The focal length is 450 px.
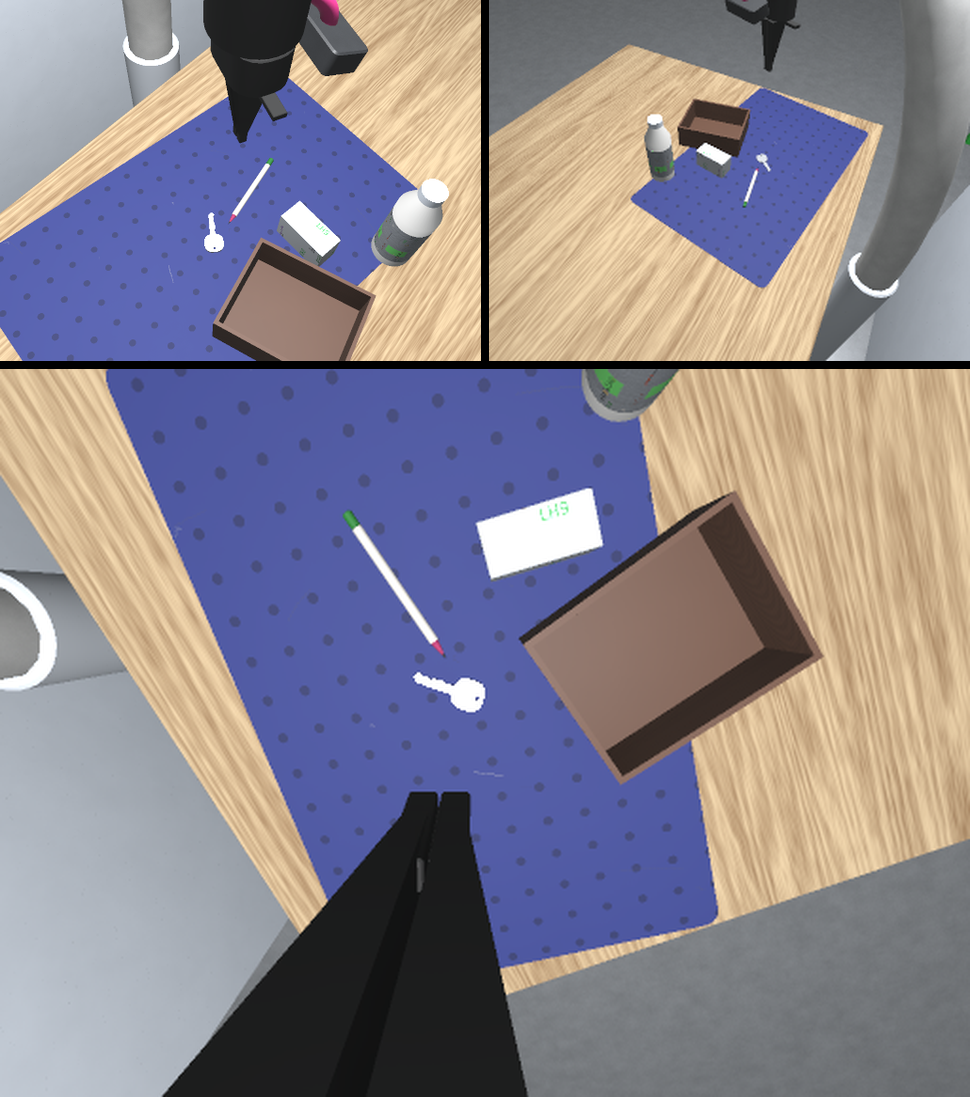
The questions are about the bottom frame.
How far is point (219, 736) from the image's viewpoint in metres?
0.376

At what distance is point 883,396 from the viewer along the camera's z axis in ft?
0.986

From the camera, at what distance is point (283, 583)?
0.340 metres

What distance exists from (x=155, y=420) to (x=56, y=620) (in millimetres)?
164

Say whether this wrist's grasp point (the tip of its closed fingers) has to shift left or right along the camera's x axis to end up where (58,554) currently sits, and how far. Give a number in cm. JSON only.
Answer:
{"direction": "left", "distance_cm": 31.0}

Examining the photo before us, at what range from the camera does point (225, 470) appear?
1.050 ft

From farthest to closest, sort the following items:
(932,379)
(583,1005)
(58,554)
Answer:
(583,1005)
(58,554)
(932,379)

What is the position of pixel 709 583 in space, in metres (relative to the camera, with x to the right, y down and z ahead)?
(0.165, -0.110, 0.331)

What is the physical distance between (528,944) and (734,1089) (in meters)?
1.622

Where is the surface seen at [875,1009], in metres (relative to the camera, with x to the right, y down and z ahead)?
(1.188, 0.847, 1.372)

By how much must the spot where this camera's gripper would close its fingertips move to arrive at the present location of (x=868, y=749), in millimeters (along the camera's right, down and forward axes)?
(325, -6, 248)

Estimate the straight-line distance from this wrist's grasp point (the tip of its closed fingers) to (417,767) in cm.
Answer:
26.4

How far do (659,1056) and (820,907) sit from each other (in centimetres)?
68.4

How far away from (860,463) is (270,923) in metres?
0.942

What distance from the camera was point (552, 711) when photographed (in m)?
0.363

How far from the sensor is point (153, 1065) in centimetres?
52.4

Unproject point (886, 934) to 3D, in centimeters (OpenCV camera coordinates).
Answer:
(115.6, 58.2, 129.8)

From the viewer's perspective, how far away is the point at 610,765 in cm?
31.3

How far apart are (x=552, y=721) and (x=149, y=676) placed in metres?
0.328

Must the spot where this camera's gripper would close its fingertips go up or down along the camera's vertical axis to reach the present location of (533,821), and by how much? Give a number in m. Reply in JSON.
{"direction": "down", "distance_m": 0.057}

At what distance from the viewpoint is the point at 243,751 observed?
0.379 m

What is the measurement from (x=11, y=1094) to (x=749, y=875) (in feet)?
2.271

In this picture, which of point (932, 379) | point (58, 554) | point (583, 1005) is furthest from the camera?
point (583, 1005)

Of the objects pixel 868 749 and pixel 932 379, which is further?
pixel 868 749

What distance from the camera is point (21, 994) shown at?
0.440m
